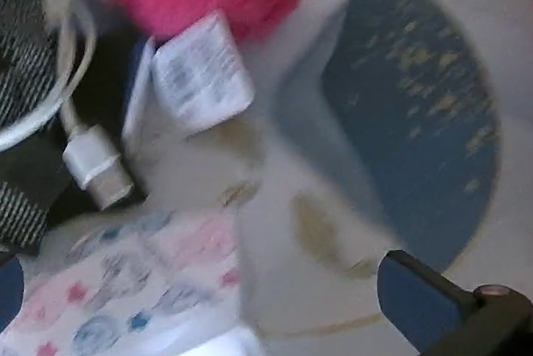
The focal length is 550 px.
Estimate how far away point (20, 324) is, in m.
0.207
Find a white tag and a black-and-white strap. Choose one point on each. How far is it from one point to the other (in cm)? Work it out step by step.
White tag: pixel (202, 75), depth: about 24.6 cm
Black-and-white strap: pixel (1, 46), depth: about 19.8 cm
Difference across the image: about 7.7 cm
Depth difference = 24.6 - 19.8 = 4.8 cm
Distance = sqrt(difference across the image^2 + depth difference^2) = sqrt(7.7^2 + 4.8^2) = 9.1 cm
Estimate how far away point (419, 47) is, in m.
0.293
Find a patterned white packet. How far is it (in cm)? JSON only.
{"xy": [132, 297], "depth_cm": 21.1}
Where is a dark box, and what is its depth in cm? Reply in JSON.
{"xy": [111, 61], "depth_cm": 23.5}
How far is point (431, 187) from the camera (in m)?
0.249
